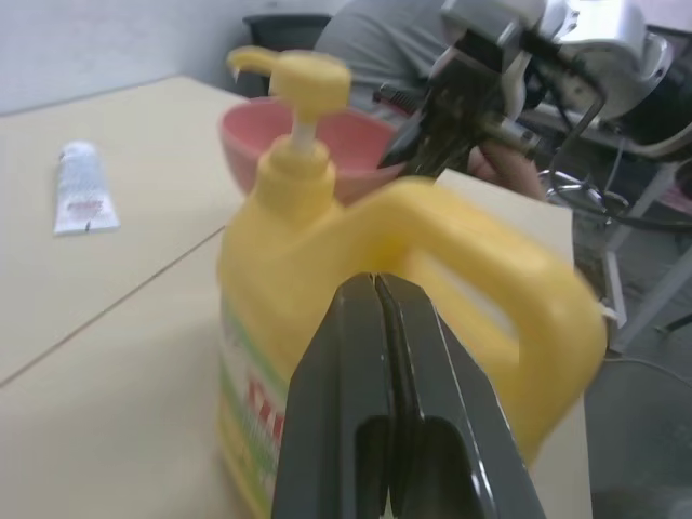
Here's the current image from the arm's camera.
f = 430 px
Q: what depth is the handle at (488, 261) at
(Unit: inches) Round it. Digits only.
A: 4
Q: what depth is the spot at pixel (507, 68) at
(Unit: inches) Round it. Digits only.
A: 10
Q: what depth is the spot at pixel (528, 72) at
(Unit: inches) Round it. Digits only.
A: 11
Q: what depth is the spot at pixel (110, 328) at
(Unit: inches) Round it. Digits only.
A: 12
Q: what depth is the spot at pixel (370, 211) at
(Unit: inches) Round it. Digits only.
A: 5
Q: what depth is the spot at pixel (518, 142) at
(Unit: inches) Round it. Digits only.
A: 10
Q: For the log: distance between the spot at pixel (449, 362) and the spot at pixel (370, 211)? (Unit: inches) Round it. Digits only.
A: 2
